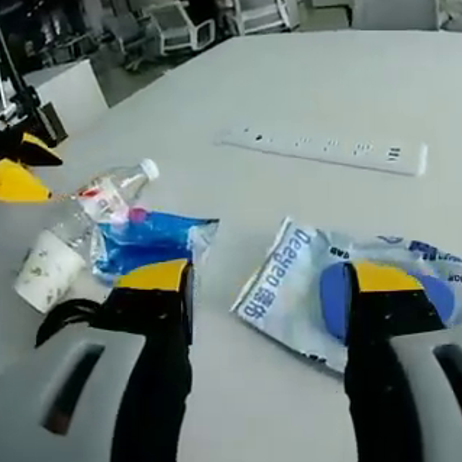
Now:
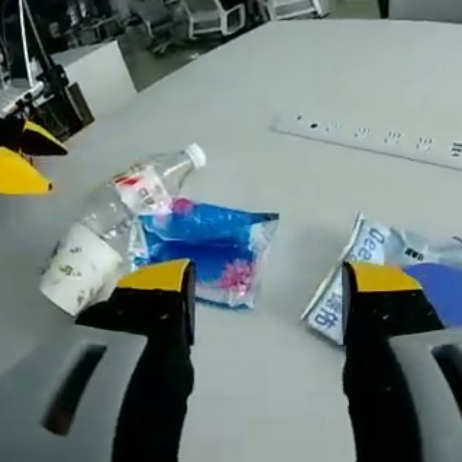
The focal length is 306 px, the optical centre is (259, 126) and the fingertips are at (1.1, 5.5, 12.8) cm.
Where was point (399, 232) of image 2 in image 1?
[324, 232]
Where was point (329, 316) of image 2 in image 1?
[257, 308]
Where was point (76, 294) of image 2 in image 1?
[45, 293]
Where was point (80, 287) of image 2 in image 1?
[48, 287]
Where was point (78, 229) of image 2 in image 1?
[46, 236]
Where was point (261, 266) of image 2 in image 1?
[201, 265]
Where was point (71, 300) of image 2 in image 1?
[41, 299]
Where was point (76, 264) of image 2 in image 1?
[44, 266]
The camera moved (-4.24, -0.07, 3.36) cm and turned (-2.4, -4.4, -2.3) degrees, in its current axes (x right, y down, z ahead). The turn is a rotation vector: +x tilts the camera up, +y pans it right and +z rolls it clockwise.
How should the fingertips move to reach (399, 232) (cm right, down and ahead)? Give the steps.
Same point in image 1: (324, 232)
Lens distortion: too large to triangulate
Depth by eye ≈ 22.7 cm
Right of the camera ≈ 11.7 cm
Down from the camera ≈ 8.9 cm
Offset = (right, down, depth) - fingertips = (11.7, 8.9, 22.7) - (1.1, 5.5, 12.8) = (10.6, 3.4, 9.9) cm
Would the fingertips close on that exact spot? no
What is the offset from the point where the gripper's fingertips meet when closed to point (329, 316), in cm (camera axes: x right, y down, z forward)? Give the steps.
Same point in image 1: (257, 308)
Lens distortion: too large to triangulate
Depth by eye ≈ 18.7 cm
Right of the camera ≈ 5.1 cm
Down from the camera ≈ 13.8 cm
Offset = (right, down, depth) - fingertips = (5.1, 13.8, 18.7) - (1.1, 5.5, 12.8) = (4.0, 8.3, 5.9) cm
Would the fingertips close on that exact spot? no
